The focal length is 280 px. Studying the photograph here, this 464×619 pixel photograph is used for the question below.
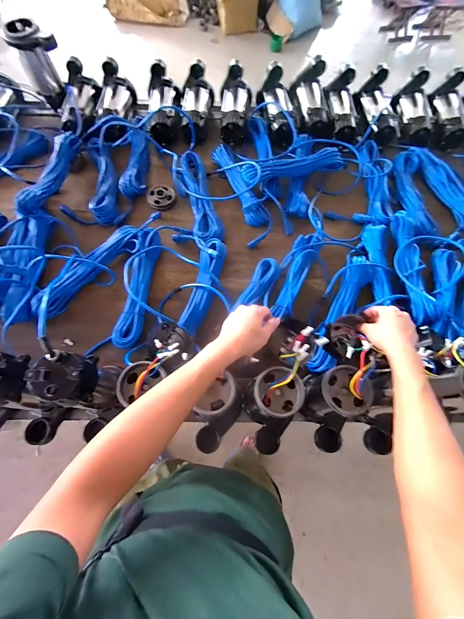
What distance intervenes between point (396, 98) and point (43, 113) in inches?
56.40

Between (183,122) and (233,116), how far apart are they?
0.177 m

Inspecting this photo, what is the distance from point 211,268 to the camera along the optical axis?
77.5 centimetres

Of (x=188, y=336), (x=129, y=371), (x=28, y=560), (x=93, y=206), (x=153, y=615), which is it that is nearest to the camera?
(x=28, y=560)

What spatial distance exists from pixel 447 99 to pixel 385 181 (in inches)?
20.40

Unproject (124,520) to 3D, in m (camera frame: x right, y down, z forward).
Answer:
(-0.158, 0.312, 0.409)

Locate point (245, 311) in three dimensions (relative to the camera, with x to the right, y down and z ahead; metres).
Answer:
(0.024, 0.003, 0.483)

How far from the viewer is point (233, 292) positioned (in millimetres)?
816

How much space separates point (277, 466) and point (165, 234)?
1.211 m

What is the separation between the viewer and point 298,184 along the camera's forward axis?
91.6cm

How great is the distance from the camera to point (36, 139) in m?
1.034

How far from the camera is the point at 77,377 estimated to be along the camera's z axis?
465 mm

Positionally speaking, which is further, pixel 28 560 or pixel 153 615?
pixel 153 615

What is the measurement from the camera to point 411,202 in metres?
0.912

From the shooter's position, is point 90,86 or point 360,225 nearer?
point 360,225

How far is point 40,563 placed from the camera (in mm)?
229

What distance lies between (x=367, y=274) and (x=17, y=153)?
121.6cm

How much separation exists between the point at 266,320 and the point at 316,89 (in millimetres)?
1020

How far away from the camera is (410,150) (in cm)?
97.2

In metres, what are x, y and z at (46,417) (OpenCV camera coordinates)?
(-0.419, 0.244, 0.624)

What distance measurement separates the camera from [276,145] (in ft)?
3.277

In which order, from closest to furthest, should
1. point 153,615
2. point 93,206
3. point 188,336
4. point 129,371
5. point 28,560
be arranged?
point 28,560, point 153,615, point 129,371, point 188,336, point 93,206

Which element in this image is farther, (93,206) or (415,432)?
(93,206)
